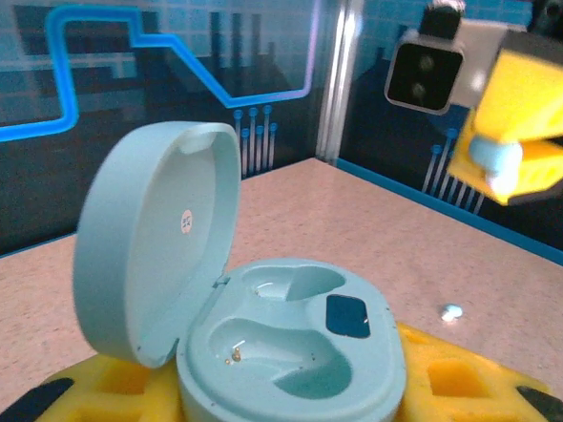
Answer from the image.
nearest to cam (the light blue charging case @ (x=292, y=361)|the small earbud @ (x=450, y=312)) - the light blue charging case
viewer distance to the surface at (x=466, y=137) - 0.18 meters
the surface at (x=518, y=270) camera distance - 0.55 meters
